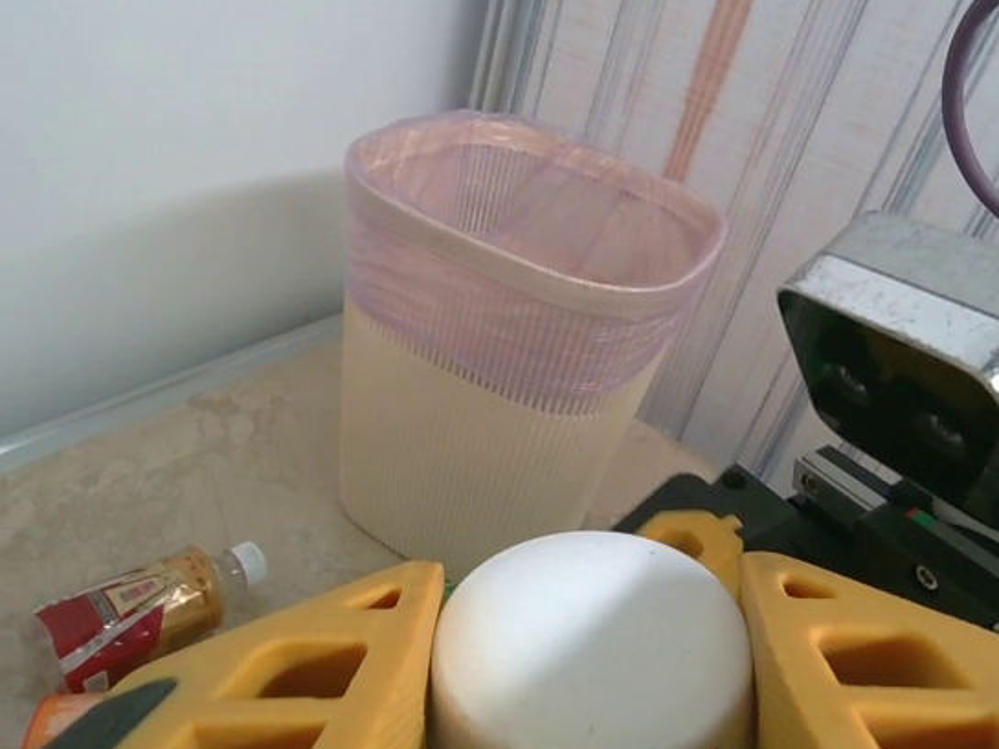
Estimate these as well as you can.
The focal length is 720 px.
Is the bin at pixel <478, 445> too wide to fit between gripper fingers opened all the way to 50 cm? Reply YES or NO.
NO

Keeping the bin at pixel <478, 445> where it is, which way must the red label be moved to reach it, right or left?
right

With respect to the picture, does the bin at pixel <478, 445> head down or up to reach the red label?
down

